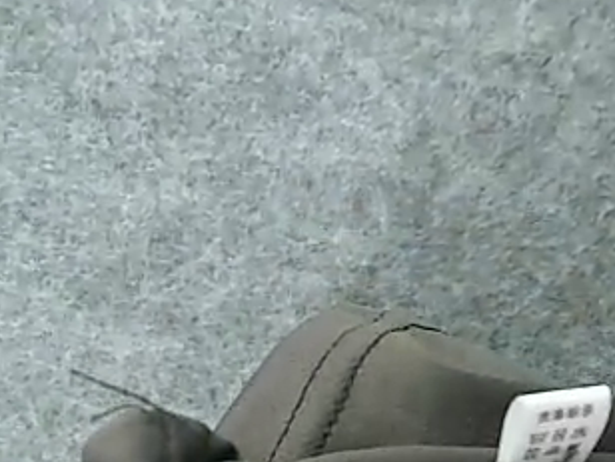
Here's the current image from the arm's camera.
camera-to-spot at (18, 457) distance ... 8.0 inches
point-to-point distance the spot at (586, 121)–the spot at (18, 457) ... 5.6 inches
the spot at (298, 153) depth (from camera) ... 7.8 inches
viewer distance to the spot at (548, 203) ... 7.8 inches
